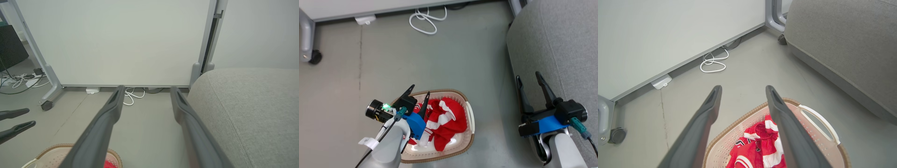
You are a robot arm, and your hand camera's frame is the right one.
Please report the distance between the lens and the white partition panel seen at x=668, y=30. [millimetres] 466 millimetres
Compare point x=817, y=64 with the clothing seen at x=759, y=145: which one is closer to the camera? the clothing seen at x=759, y=145
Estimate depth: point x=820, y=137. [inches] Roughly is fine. 11 inches
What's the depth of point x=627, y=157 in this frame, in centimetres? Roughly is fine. 42 centimetres
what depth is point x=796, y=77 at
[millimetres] 546 millimetres
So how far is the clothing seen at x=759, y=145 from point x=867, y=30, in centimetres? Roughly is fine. 41 centimetres
